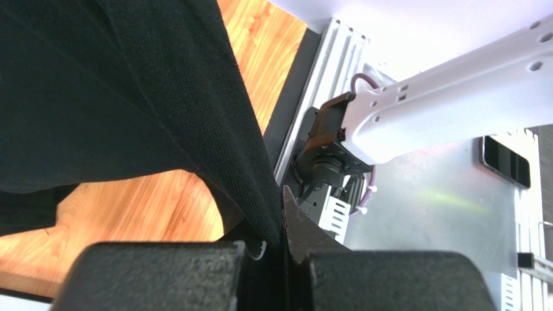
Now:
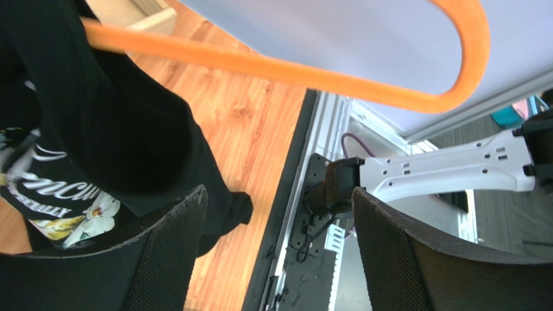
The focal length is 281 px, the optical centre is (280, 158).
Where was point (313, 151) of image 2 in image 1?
[310, 105]
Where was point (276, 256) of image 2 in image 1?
hidden
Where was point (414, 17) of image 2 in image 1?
out of view
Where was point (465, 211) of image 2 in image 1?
[526, 186]
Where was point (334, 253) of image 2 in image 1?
[333, 234]
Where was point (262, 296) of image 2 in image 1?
hidden
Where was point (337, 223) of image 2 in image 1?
[338, 195]
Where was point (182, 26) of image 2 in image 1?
out of view
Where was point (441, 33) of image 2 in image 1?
out of view
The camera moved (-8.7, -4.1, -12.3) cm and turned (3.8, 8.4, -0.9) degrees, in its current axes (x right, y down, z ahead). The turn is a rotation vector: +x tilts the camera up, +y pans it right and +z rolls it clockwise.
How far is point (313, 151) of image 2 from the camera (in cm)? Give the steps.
Match in image 1: (310, 105)
Lens distortion: small
With the camera's turn undone = (310, 105) rotated by (-3.8, -8.4, 0.9) degrees = (269, 124)
Shift in x = 269 - 313 = -44 px
Pixels from centre = 269 - 280 = -11 px
Depth = (focal length * move right - pixels from centre * move ahead) / shift = (281 * (-8.7) - (-11) * (-12.3)) / (-44) = (-2444.7 - 135.3) / (-44) = -2580 / (-44) = 58.6 cm
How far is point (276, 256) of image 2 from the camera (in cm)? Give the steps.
Match in image 1: hidden, so can't triangulate
Estimated depth ≈ 48.1 cm
